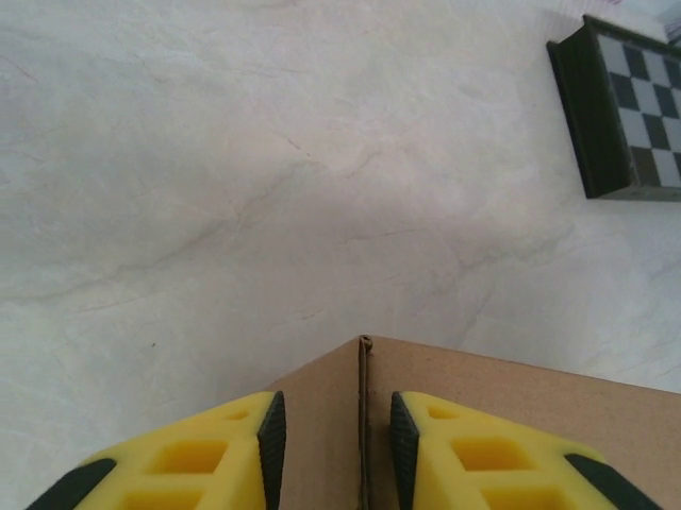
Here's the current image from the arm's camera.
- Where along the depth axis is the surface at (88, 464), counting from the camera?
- The camera is 6.2 cm from the surface at (88, 464).
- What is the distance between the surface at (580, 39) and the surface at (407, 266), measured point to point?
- Straight line: 32.2 cm.
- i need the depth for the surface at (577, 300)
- Around 37.1 cm.
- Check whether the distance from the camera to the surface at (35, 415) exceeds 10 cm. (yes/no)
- yes
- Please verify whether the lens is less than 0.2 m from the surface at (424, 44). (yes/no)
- no
